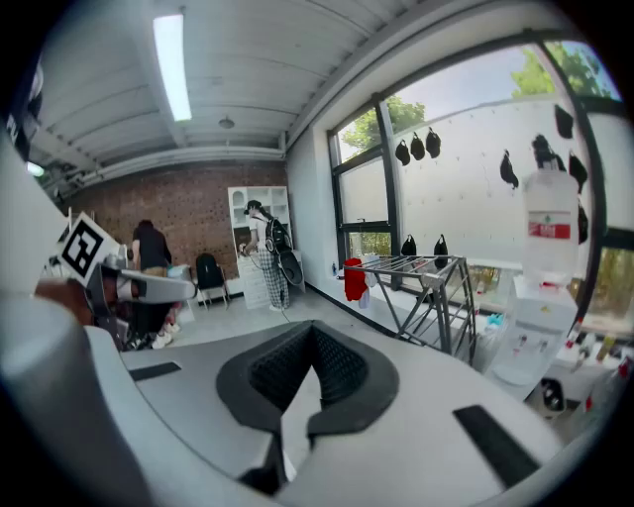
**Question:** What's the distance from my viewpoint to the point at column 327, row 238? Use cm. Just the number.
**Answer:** 211.1

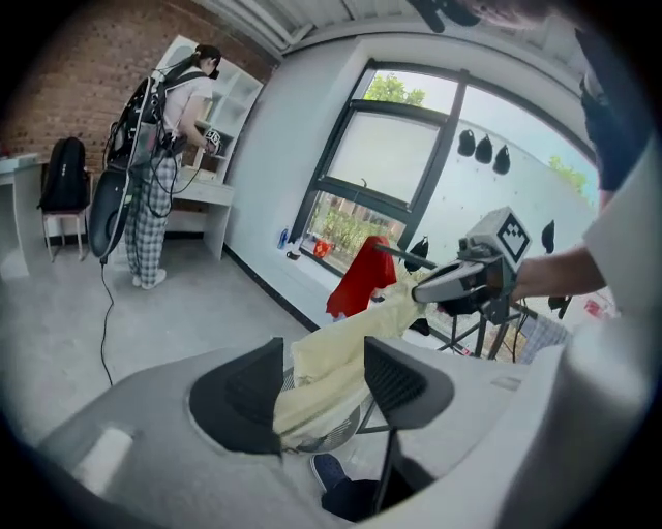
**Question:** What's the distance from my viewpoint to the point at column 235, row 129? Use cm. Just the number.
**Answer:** 114.6

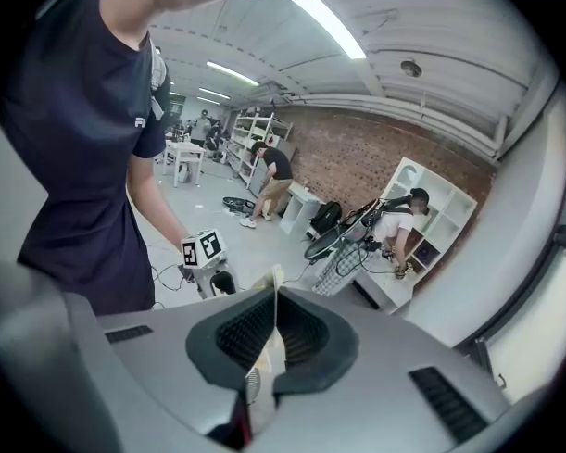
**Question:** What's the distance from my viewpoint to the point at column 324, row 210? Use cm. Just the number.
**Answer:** 215.5

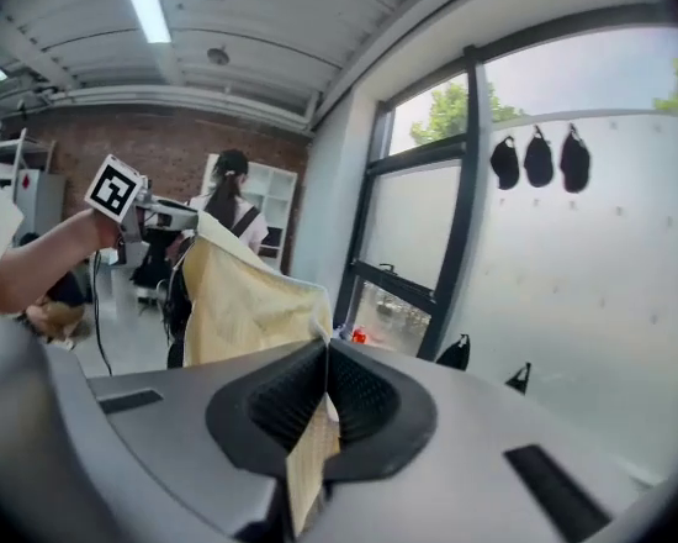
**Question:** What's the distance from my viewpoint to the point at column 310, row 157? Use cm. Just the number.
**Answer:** 219.3

